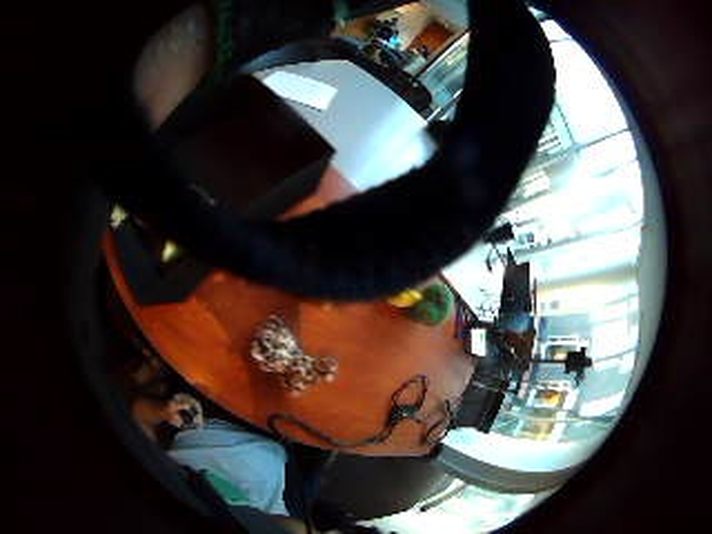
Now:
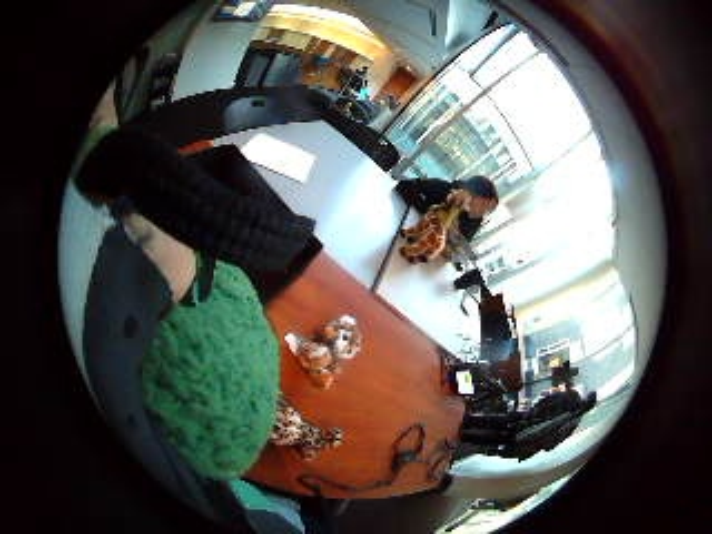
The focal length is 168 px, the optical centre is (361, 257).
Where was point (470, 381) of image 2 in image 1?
[484, 341]
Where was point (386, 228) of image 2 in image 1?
[412, 162]
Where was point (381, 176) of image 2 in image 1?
[411, 114]
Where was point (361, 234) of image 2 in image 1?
[384, 164]
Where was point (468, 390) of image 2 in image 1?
[480, 351]
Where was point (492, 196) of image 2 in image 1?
[530, 150]
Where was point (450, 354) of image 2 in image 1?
[468, 309]
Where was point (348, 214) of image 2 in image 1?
[371, 143]
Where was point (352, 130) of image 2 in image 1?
[380, 71]
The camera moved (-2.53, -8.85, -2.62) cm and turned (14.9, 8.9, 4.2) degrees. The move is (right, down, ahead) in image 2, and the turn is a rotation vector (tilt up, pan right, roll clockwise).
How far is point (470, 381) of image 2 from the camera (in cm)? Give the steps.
Same point in image 1: (484, 341)
Lens distortion: too large to triangulate
Estimated depth ≈ 48.9 cm
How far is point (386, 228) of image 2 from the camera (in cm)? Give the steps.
Same point in image 1: (412, 162)
Lens distortion: too large to triangulate
Estimated depth ≈ 72.2 cm
